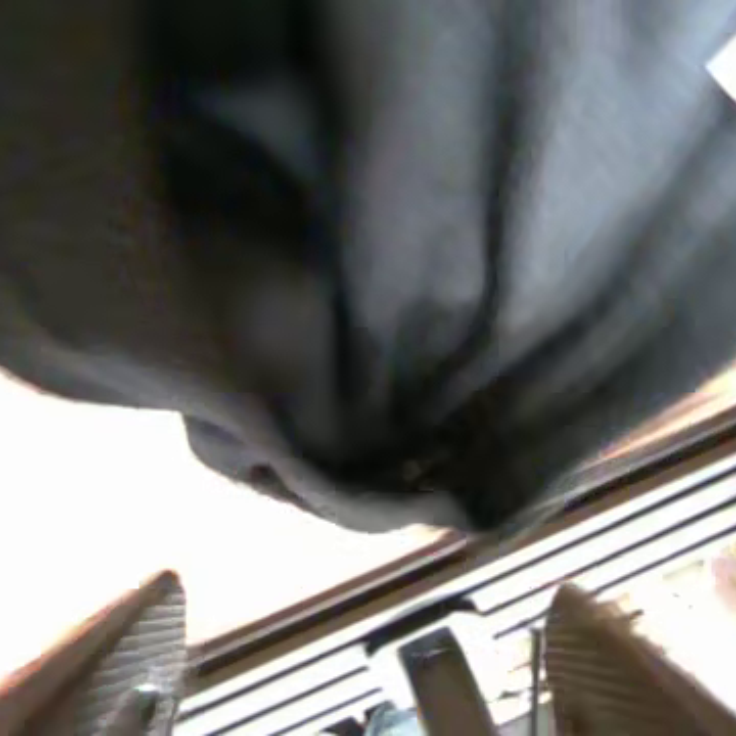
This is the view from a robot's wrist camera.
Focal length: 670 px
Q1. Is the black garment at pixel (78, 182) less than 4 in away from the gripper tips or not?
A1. Yes.

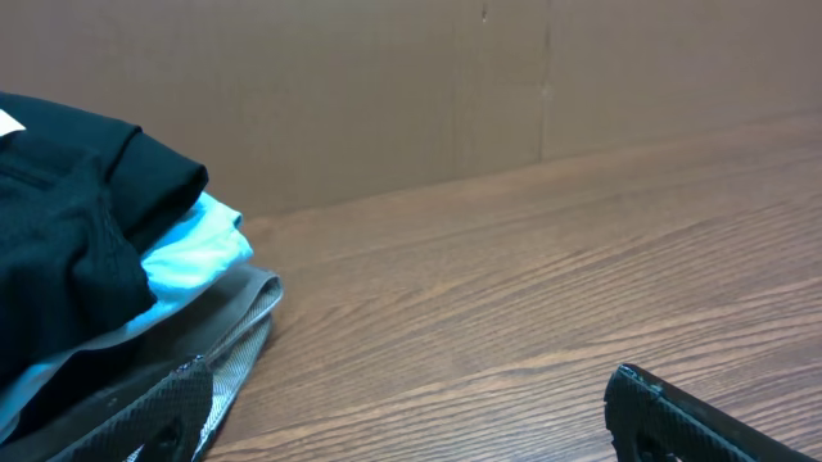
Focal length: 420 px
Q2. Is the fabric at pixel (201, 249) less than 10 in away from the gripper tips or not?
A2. Yes.

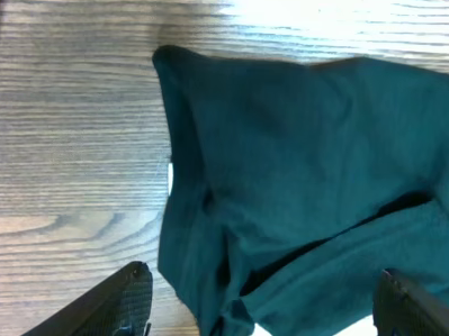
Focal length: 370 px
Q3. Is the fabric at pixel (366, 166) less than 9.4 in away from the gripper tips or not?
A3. Yes.

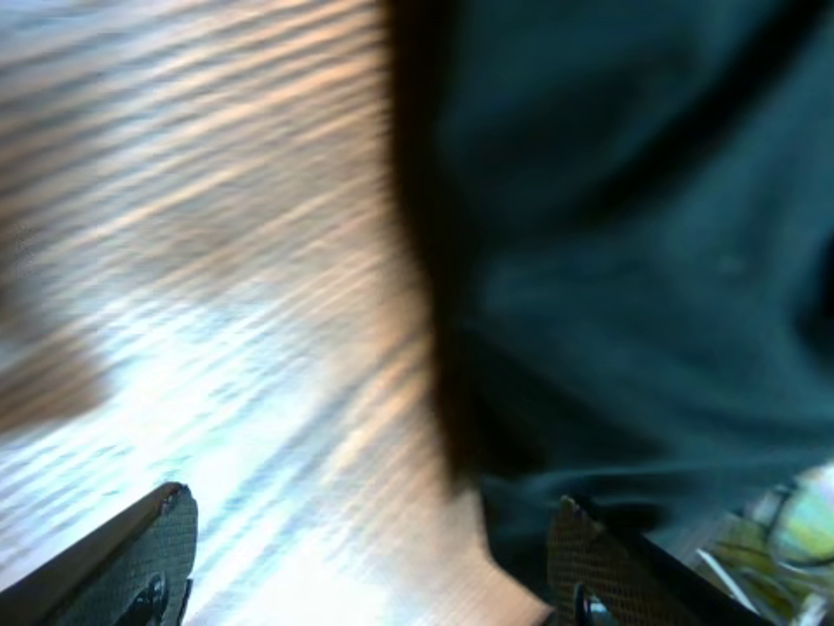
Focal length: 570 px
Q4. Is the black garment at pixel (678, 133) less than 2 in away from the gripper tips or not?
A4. No.

